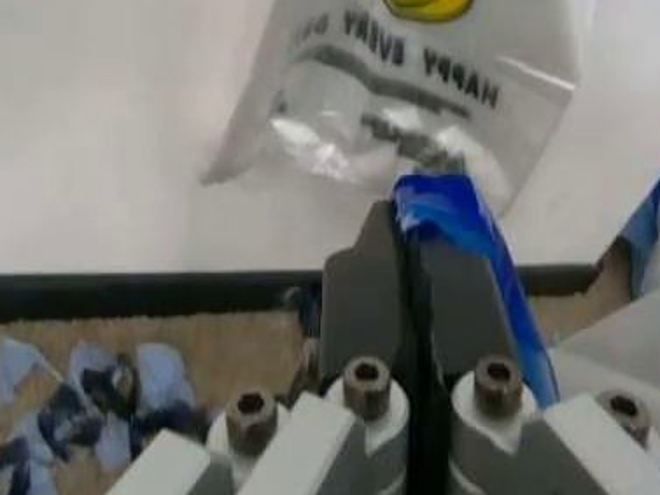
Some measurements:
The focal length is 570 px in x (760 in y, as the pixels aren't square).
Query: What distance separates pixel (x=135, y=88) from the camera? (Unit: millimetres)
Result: Around 461 millimetres
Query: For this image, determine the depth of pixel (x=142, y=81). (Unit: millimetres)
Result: Around 458 millimetres
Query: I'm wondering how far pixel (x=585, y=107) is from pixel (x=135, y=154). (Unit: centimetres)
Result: Around 48.7 centimetres
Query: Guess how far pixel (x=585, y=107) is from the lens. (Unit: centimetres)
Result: Around 64.0 centimetres
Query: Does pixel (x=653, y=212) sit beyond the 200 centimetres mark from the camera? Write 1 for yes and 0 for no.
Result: 0
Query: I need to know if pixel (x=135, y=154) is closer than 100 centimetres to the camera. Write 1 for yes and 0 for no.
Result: 1
